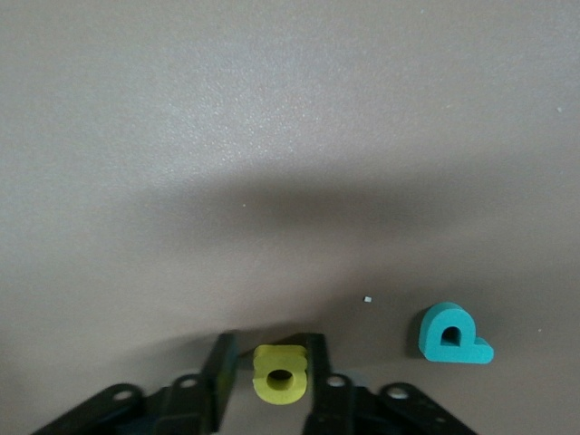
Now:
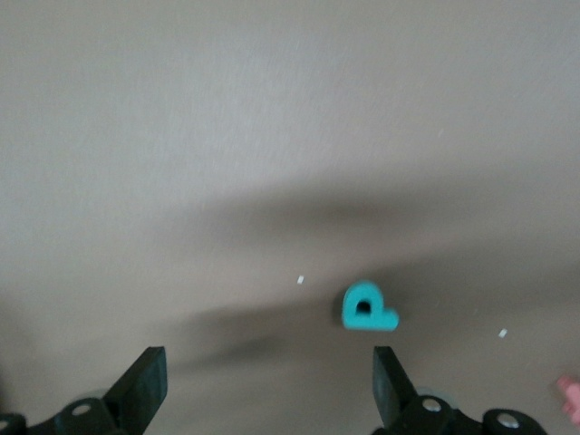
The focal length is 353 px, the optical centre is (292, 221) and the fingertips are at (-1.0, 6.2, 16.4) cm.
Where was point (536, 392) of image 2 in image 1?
out of view
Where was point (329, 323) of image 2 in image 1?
[404, 353]
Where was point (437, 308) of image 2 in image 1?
[541, 338]
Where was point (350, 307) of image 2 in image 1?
[433, 336]
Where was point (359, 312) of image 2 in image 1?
[444, 342]
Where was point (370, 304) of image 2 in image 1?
[459, 333]
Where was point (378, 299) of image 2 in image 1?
[469, 327]
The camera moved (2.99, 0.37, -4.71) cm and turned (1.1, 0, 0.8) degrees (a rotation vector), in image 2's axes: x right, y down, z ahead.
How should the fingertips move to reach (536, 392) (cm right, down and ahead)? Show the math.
In image 1: out of view, so can't triangulate
Depth ≈ 21.6 cm
Right of the camera ≈ 15.1 cm
Down from the camera ≈ 10.6 cm
From the fingertips = (right, down, depth) - fingertips = (15.1, 10.6, 21.6) - (-1.0, 6.2, 16.4) = (16.1, 4.4, 5.2) cm
Would closing now pinch that exact spot? no
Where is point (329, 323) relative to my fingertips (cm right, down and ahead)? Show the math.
In image 1: (404, 353)
Lens distortion: small
Without the rotation = (404, 353) rotated by (-1.1, 0, -0.8) degrees = (407, 359)
Shift in x = 407 - 329 = 78 px
Pixels from centre = 407 - 292 = 115 px
Depth = (focal length · move right - pixels from centre · move ahead) / shift = (353 · 2.99 - 115 · (-4.71)) / 78 = (1055.47 - (-541.65)) / 78 = 1597.12 / 78 = 20.5 cm
Right of the camera = (x - centre x) · depth / focal length = (329 - 292) · 20.5 / 353 = 2.1 cm
Down from the camera = (y - centre y) · depth / focal length = (323 - 221) · 20.5 / 353 = 5.9 cm
From the fingertips = (right, down, depth) - fingertips = (2.1, 5.9, 20.5) - (-1.0, 6.2, 16.4) = (3.1, -0.3, 4.1) cm
Would closing now pinch that exact spot? no
